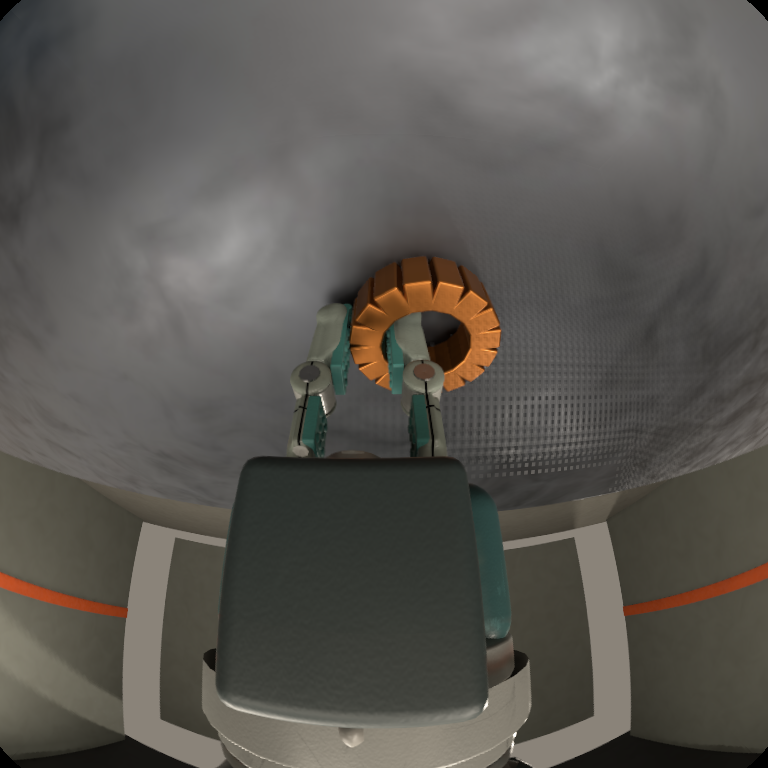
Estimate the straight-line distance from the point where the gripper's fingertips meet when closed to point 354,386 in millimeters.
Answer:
50

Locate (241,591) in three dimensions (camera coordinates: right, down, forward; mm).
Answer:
(-16, 24, 29)

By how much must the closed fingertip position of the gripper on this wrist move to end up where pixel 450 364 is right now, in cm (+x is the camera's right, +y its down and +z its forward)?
(3.2, 1.0, 0.7)

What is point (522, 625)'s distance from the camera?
4720mm

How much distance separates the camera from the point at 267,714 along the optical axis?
1.9 cm

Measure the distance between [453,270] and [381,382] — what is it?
0.05m

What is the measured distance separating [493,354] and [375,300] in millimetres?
50

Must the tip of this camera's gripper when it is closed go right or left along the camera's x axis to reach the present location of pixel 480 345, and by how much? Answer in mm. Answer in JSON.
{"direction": "right", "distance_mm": 41}

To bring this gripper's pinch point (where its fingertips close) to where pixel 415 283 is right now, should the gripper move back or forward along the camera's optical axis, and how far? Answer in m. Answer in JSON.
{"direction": "back", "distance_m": 0.024}

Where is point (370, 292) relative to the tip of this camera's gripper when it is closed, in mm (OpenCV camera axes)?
(1, -13, -14)

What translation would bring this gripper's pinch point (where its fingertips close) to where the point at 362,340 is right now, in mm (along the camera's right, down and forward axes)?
(-2, 2, -7)

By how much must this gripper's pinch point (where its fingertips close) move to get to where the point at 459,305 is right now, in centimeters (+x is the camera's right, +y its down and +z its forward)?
(3.0, -0.8, -1.9)

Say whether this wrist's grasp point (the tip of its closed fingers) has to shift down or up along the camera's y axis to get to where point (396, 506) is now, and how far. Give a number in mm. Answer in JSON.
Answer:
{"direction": "down", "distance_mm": 33}

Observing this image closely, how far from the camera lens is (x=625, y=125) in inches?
2.34

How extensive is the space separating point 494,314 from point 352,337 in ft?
0.16

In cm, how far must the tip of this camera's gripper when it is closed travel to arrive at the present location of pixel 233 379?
8.6

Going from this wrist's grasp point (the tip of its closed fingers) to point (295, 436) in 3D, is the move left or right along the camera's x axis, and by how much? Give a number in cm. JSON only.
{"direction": "left", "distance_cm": 1.8}

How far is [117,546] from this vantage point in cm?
367.4

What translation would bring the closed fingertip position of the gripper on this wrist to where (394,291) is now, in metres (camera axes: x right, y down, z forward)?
(0.009, -0.011, -0.022)

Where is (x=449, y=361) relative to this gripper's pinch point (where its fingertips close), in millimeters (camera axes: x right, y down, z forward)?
(32, 9, 8)
